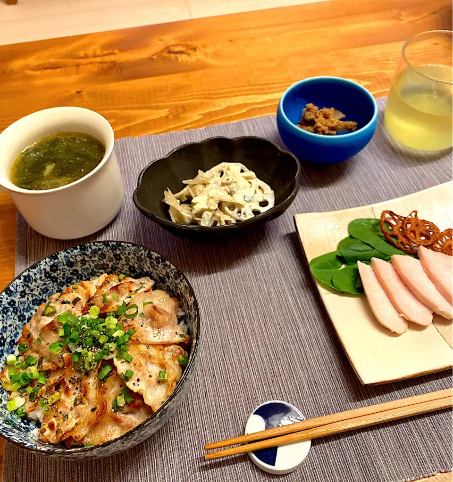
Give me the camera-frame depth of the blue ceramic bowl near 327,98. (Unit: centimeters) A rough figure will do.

61 centimeters

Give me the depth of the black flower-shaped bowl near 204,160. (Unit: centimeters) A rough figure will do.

56 centimeters

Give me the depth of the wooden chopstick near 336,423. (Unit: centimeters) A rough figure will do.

41 centimeters

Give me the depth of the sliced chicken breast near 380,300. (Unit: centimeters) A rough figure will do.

46 centimeters

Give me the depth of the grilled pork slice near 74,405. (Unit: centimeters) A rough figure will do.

39 centimeters

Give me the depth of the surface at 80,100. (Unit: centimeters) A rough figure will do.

67 centimeters

